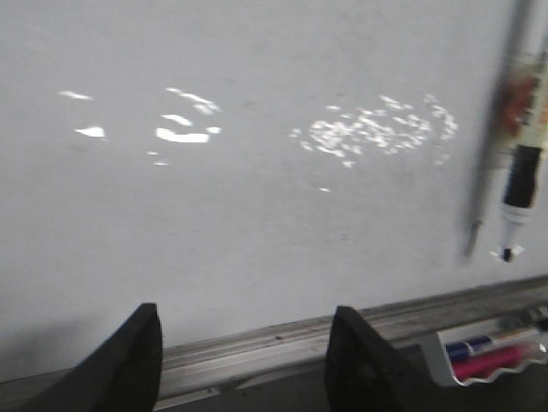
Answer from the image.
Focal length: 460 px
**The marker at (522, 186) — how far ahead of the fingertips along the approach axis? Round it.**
11 cm

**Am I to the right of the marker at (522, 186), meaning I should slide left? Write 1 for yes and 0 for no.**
0

